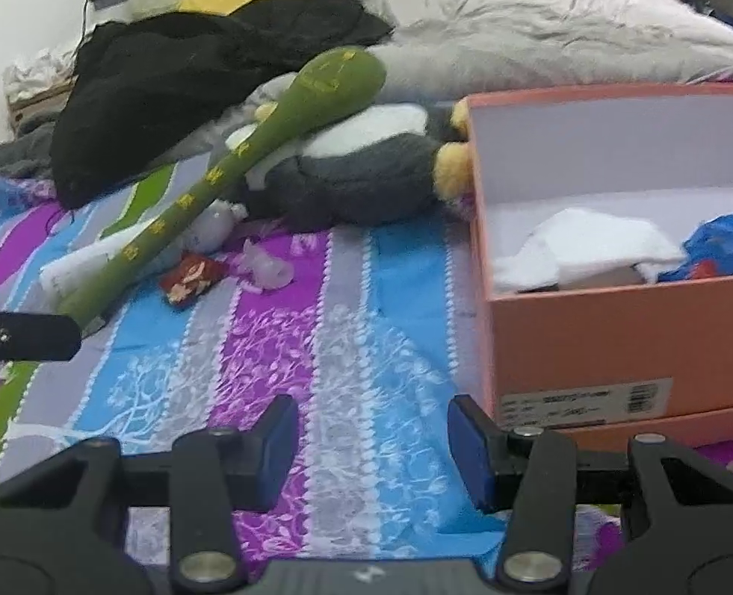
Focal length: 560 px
### How much is the distance from the white cloth located at x=587, y=251 to the blue bag located at x=729, y=246 in cm?
10.3

### If you stretched a string from the spot at x=269, y=11 straight to the orange box located at x=699, y=328, how long would it be in cm?
107.2

### Please report the distance between the lens and the spot at x=233, y=86. Answer in cm.
76.1

### How far is the spot at x=192, y=479 from the spot at x=66, y=35 in cm?
239.3

### Let me know whether the orange box located at x=699, y=328 is farther from the camera than 50 cm. Write 1 for yes and 0 for no.
0

### Range to the white cloth located at x=587, y=251 in cm?
33.6

### Along the viewing direction, how far away is the blue bag located at x=729, y=246 in cm?
31.2

